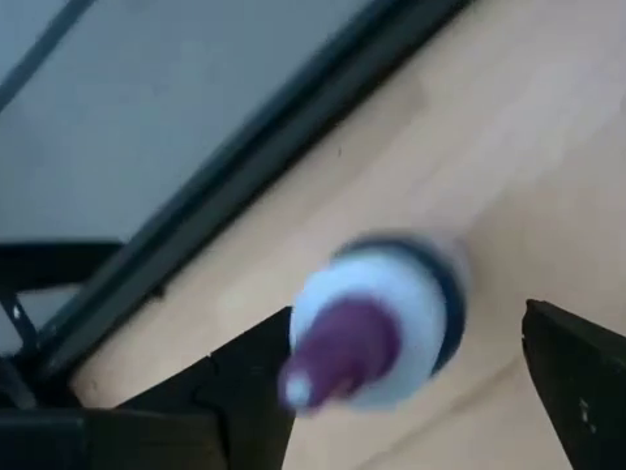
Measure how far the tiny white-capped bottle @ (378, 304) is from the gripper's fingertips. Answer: 1.7 inches
